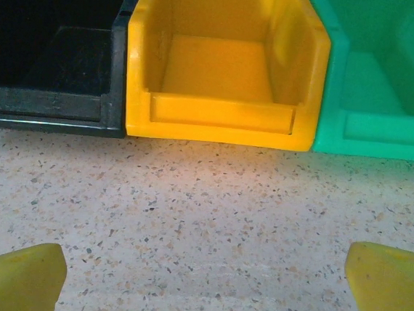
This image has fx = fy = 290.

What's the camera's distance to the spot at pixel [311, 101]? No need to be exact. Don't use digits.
Eighteen centimetres

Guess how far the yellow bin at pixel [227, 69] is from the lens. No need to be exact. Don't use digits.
Twenty-seven centimetres

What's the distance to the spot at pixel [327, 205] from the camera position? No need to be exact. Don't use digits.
Nineteen centimetres

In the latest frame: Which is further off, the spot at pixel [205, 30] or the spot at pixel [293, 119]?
The spot at pixel [205, 30]

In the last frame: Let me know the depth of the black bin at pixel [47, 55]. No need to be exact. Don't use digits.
Twenty-seven centimetres

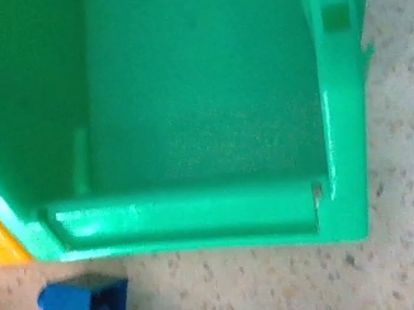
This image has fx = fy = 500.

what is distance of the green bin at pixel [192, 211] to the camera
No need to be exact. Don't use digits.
Sixteen centimetres

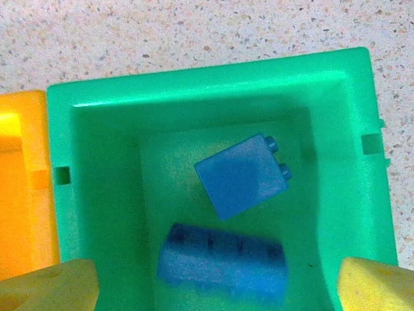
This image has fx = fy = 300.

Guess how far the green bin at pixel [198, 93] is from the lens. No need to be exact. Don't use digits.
Eleven centimetres

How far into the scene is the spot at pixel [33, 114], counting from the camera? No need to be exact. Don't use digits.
Eleven centimetres

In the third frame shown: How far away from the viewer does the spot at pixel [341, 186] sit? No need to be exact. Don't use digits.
Twelve centimetres

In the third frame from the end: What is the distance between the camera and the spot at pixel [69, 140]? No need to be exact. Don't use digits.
Twenty-one centimetres

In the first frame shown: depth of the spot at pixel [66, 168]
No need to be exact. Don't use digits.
Nineteen centimetres

